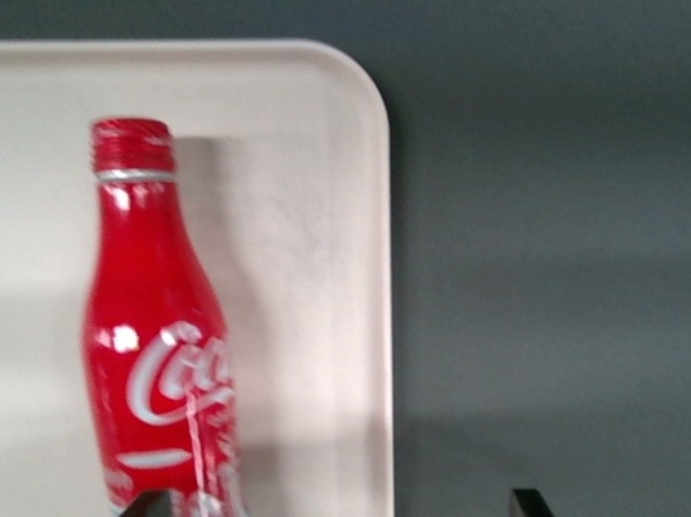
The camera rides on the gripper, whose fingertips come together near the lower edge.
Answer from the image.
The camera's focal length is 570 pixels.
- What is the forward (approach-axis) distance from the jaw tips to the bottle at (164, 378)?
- The axial distance from the jaws to the bottle at (164, 378) is 4.1 cm.
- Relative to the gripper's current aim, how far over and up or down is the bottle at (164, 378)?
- Depth aside, aligning with the bottle at (164, 378) needs a move of 6.0 cm to the left and 2.3 cm up.
